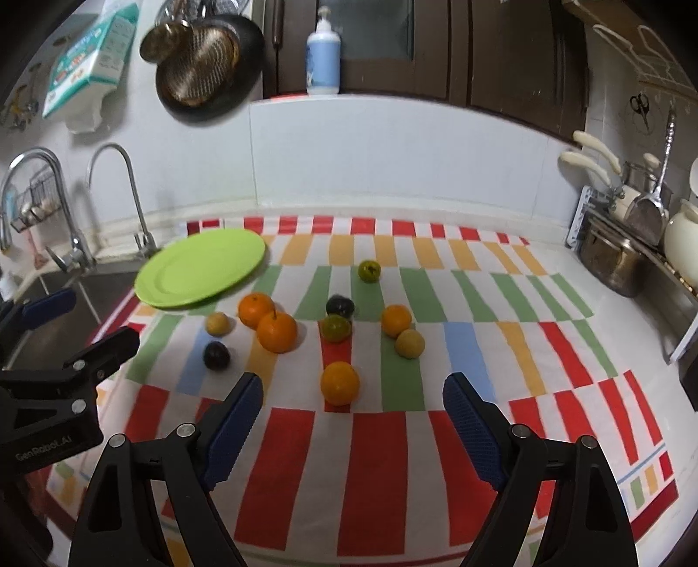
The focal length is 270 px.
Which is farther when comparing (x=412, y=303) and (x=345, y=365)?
(x=412, y=303)

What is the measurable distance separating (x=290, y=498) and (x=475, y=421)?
0.14 meters

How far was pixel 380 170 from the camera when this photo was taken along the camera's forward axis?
0.44 metres

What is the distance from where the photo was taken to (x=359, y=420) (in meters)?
0.20

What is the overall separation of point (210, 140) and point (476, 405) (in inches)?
21.59

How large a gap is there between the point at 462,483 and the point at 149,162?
70.5 centimetres

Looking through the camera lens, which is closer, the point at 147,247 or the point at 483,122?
the point at 483,122

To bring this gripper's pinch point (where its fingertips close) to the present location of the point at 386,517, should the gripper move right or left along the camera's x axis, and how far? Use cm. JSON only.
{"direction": "right", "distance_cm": 2.1}

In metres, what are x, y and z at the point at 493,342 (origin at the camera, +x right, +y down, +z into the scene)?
(0.156, 0.047, 0.268)

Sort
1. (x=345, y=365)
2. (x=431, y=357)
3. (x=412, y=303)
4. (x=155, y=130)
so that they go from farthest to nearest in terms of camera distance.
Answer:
1. (x=155, y=130)
2. (x=412, y=303)
3. (x=431, y=357)
4. (x=345, y=365)

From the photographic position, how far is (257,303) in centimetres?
26.4

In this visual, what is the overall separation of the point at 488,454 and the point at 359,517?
0.414 ft

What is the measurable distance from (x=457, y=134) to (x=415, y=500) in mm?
525

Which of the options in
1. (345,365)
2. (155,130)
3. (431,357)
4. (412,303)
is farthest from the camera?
(155,130)

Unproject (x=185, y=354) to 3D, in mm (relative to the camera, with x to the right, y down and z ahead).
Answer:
(-177, 58, 241)

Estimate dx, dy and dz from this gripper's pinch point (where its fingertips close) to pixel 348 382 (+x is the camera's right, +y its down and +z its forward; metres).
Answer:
(-0.005, 0.027, 0.071)

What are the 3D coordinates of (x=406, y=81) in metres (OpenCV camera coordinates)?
(0.102, -0.421, 0.384)

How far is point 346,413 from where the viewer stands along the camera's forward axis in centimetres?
20.4

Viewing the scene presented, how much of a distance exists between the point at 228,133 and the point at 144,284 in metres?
0.30

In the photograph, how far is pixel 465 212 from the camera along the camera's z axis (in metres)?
0.48

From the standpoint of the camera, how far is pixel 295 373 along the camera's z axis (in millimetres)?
234

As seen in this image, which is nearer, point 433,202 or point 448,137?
point 448,137

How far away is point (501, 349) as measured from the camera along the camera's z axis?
0.26 m

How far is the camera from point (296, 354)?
0.25 m

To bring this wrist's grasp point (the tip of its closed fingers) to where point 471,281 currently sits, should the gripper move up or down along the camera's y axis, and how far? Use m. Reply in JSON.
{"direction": "up", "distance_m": 0.064}

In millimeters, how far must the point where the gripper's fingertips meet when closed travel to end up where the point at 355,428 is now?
90

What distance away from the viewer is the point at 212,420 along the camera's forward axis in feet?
0.24
